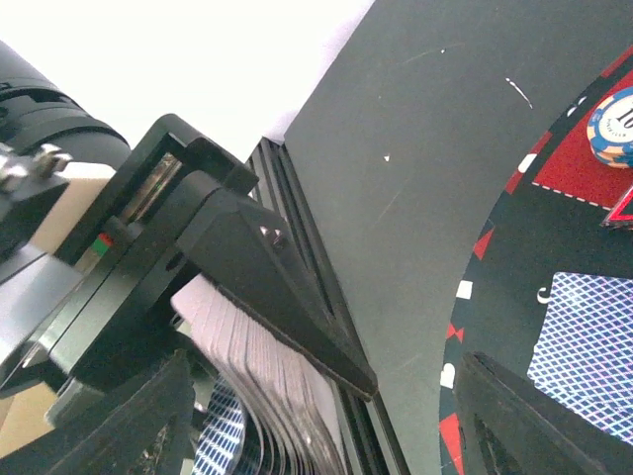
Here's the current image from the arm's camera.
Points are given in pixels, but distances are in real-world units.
Measured point to point, the spot at (157, 126) and the spot at (385, 113) are 34 centimetres apart.
Measured point to point, the spot at (125, 228) and the spot at (478, 175) are 26 centimetres apart.
The spot at (290, 101) sits 62 centimetres from the camera.
The depth of the spot at (478, 175) is 29 centimetres.
Out of the spot at (125, 228) and the spot at (385, 113), the one further from the camera is the spot at (385, 113).
